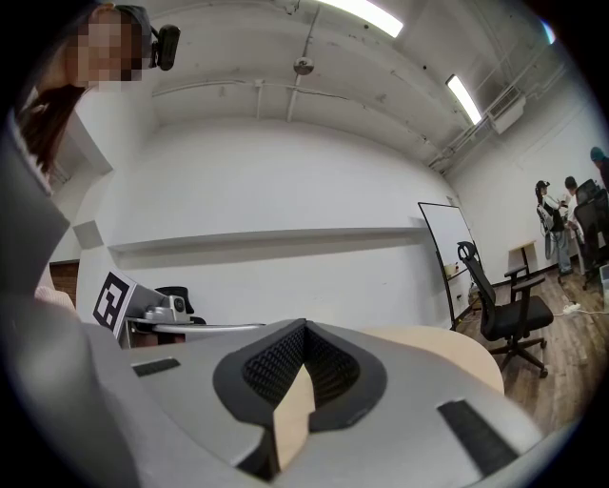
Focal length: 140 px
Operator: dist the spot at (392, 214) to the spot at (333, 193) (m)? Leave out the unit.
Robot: 0.669
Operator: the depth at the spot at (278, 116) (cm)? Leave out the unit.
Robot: 138.3
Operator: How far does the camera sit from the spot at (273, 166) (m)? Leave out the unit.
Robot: 1.120
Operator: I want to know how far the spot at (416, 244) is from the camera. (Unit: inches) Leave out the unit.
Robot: 60.4
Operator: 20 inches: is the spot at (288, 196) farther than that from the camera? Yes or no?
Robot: Yes
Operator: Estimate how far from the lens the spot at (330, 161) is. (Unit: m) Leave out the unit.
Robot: 1.351
